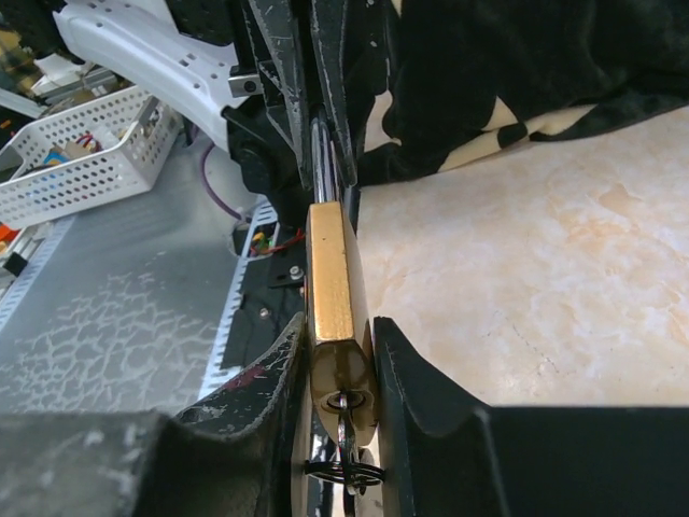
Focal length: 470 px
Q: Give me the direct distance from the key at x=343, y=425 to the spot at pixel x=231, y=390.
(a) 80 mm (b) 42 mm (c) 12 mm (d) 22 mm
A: b
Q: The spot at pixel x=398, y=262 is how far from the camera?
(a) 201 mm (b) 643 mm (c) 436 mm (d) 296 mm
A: c
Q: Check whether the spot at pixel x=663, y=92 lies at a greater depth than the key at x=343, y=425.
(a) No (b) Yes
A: b
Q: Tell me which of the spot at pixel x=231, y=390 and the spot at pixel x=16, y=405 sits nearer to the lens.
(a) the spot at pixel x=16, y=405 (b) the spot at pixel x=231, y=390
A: b
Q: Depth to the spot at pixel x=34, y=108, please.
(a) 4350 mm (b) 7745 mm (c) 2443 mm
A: c
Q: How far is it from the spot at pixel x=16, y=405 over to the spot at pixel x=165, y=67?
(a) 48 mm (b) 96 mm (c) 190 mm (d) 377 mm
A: d
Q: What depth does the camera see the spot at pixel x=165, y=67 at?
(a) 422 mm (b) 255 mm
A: a
